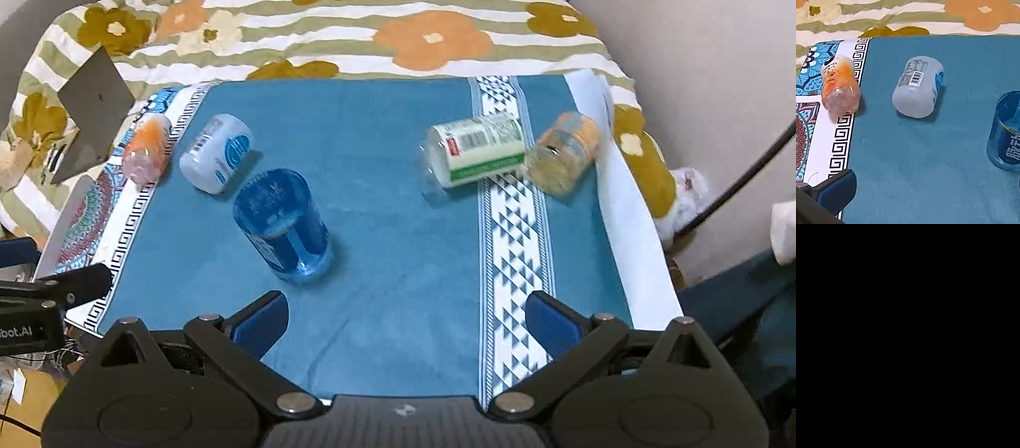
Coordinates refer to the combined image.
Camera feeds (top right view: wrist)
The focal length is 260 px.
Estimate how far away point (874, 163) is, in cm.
33.7
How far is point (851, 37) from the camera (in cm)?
83.1
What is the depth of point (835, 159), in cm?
33.8
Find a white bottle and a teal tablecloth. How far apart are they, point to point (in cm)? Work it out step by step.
White bottle: pixel (918, 86), depth ≈ 34.1 cm
Teal tablecloth: pixel (960, 66), depth ≈ 45.3 cm
Offset in the image plane ≈ 8.2 cm
Depth offset = 45.3 - 34.1 = 11.2 cm
Total distance = √(offset in the image plane² + depth offset²) = √(8.2² + 11.2²) = 13.9 cm
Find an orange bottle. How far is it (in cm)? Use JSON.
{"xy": [839, 90], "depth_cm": 34.3}
